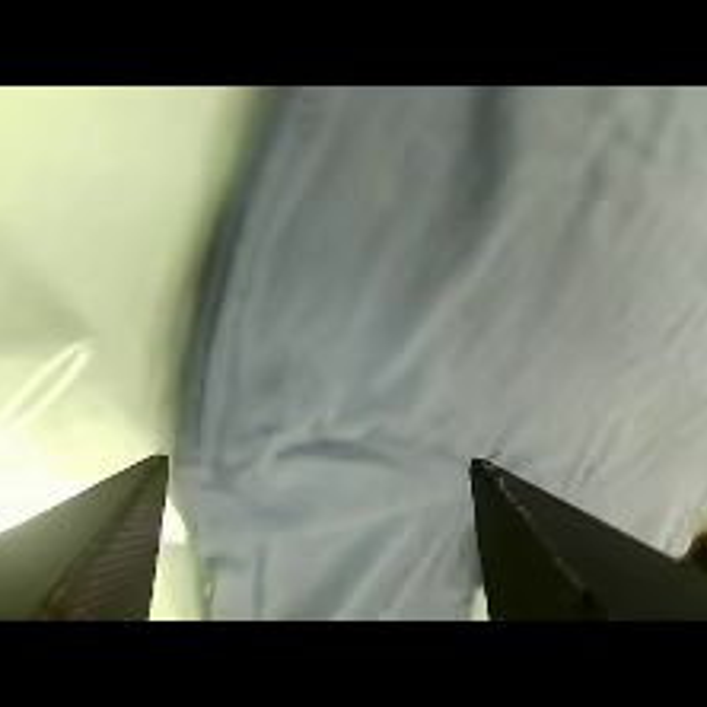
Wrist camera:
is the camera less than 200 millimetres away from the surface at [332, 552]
No.

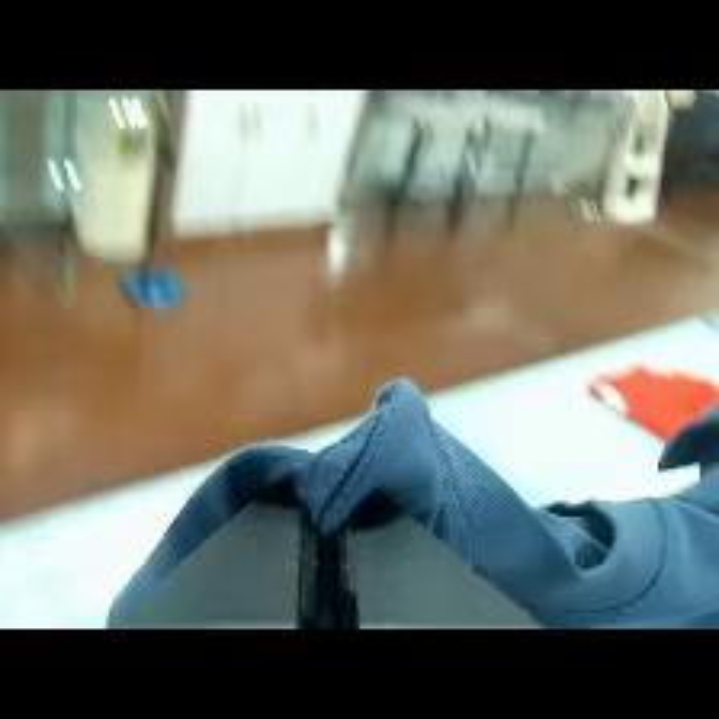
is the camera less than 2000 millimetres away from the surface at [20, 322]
Yes.

